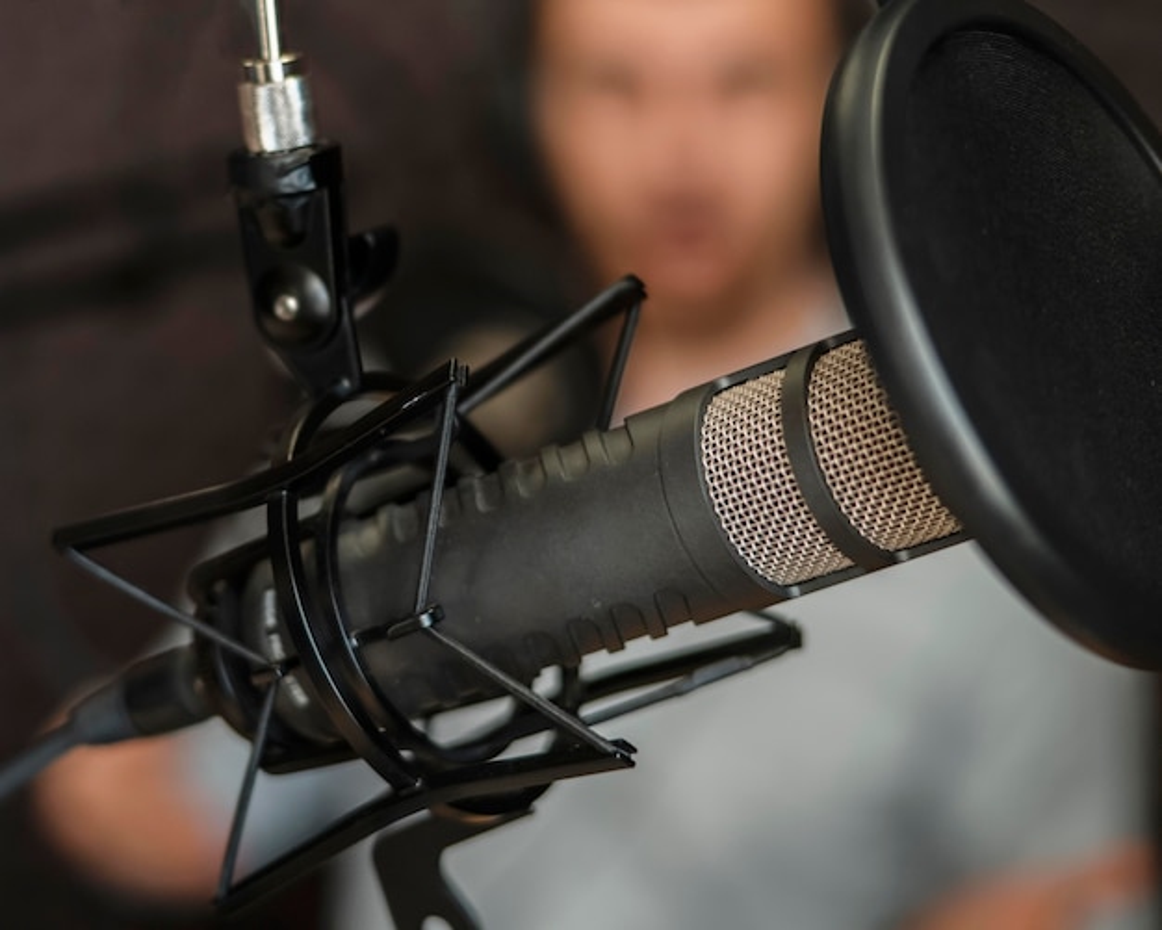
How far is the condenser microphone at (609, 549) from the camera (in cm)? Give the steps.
Edges: (352, 632), (899, 430)
Physical size parallel to the image plane ≈ 13.7 cm
Size in the image = sqrt((899 - 352)^2 + (632 - 430)^2) = 583 px
Focal length ≈ 2630 px
Distance from the camera = focal length * physical size / size in the image = 2630 * 13.7 / 583 = 61.8 cm
